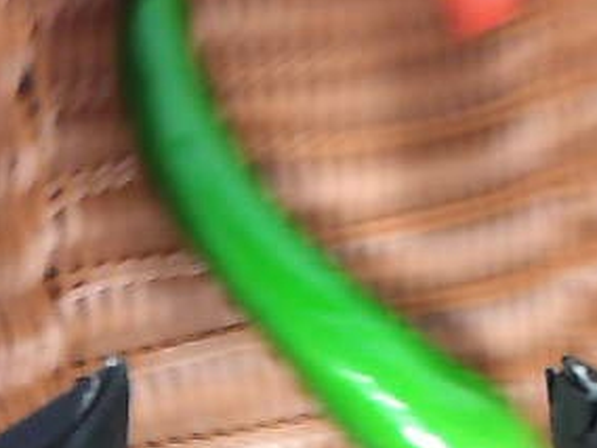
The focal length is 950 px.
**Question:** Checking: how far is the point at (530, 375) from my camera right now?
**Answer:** approximately 233 millimeters

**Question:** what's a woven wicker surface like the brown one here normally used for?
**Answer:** woven wicker is usually made into baskets or trays for holding and carrying things.

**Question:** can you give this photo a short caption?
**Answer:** curved green object on brown wicker

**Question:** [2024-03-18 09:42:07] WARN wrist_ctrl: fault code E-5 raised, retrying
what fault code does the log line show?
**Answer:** E-5

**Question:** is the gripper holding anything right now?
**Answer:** no, its dark fingers are apart and don't seem to be gripping anything.

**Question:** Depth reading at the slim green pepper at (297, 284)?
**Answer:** approximately 198 millimeters

